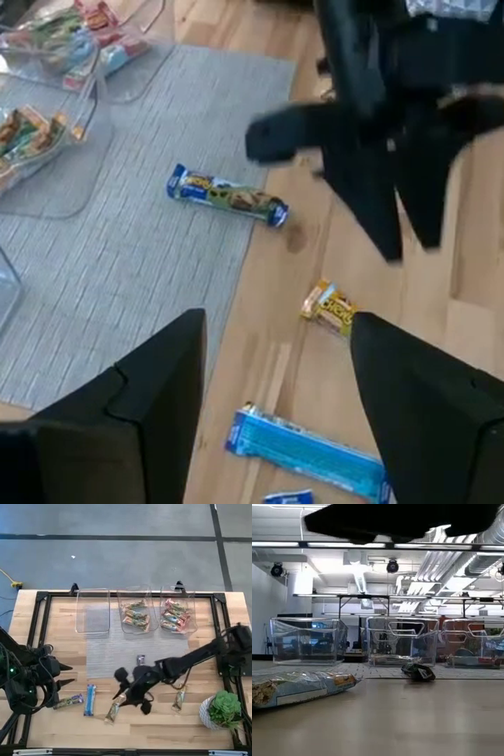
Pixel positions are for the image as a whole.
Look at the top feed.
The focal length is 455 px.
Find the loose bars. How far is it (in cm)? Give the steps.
Position in the image: (301, 451)
Opposite edges: (304, 475), (319, 436)
Apparent size = √((319 − 304)² + (475 − 436)²) = 42 px
Real size ≈ 3.2 cm
Depth = focal length × real size / apparent size = 455 × 3.2 / 42 = 34.7 cm
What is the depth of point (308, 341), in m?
0.416
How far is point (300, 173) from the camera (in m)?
0.510
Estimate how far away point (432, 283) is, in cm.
44.4
